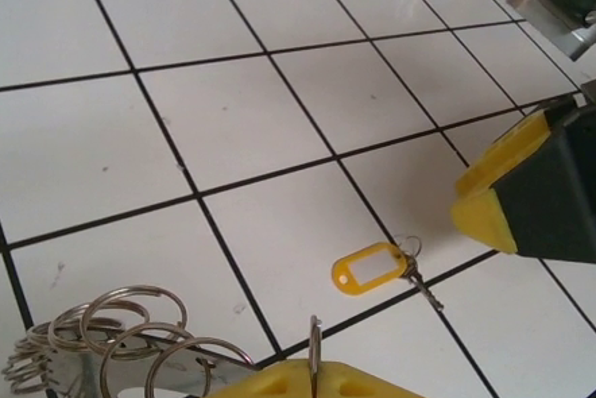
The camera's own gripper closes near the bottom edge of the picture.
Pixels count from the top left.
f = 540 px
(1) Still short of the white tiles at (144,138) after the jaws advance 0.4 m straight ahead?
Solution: No
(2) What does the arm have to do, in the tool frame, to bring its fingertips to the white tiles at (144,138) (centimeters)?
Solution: Left 9.5 cm, down 3.7 cm, forward 22.5 cm
